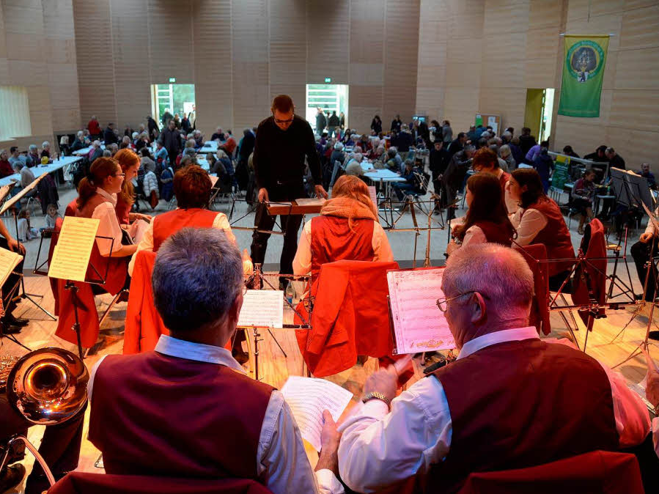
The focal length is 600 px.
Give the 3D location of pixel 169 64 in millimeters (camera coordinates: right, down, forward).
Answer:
(-5129, -5845, 19190)

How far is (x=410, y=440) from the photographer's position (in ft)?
5.05

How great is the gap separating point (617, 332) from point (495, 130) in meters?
13.7

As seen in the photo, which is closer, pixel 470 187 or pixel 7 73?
pixel 470 187

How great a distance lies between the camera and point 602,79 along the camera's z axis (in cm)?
1201

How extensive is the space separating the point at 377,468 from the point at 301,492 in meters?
0.22

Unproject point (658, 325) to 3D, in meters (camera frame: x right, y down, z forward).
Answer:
(2.82, 0.67, 5.26)

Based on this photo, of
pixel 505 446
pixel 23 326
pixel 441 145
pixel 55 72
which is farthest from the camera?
pixel 55 72

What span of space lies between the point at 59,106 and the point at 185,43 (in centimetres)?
441

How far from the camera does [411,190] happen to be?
1032 centimetres

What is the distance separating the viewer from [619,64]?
11.8 metres

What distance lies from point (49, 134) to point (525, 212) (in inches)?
596

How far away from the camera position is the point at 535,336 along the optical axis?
1.70 metres

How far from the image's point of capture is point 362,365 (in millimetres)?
4422

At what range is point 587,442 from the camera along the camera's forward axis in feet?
5.20

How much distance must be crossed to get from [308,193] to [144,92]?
37.3 feet

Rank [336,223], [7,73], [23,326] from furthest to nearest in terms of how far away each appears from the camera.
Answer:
[7,73] > [23,326] > [336,223]

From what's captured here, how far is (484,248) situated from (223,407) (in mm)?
900

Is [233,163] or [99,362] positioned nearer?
[99,362]

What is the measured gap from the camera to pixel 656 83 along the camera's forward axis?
1089cm

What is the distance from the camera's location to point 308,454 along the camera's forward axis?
328cm

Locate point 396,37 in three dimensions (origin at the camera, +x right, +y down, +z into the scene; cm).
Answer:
(219, -688, 1990)

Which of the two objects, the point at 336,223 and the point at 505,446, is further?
the point at 336,223
